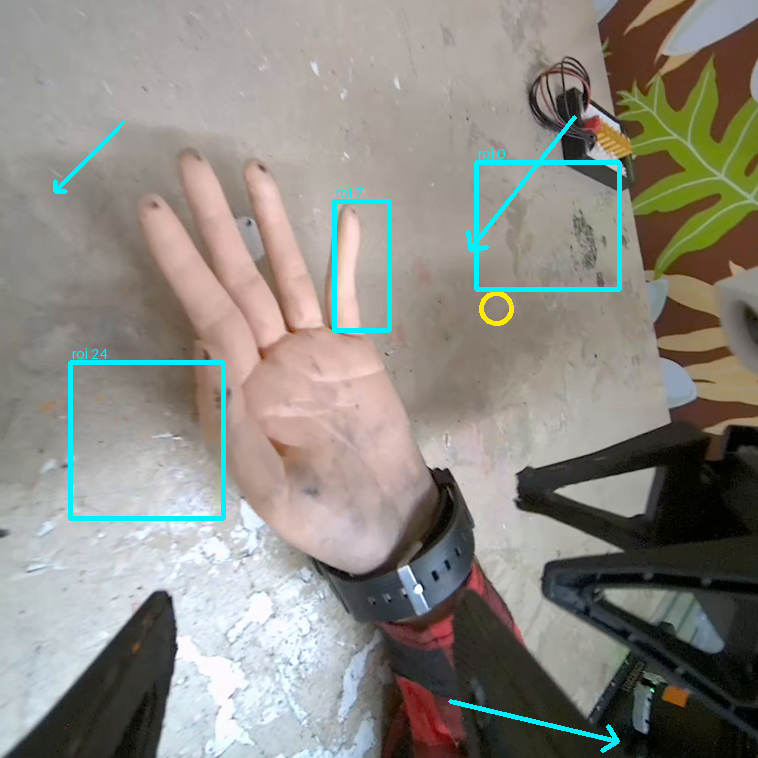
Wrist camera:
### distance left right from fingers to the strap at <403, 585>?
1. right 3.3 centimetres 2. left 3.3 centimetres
1

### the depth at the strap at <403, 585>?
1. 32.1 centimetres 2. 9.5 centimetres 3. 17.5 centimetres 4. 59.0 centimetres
3

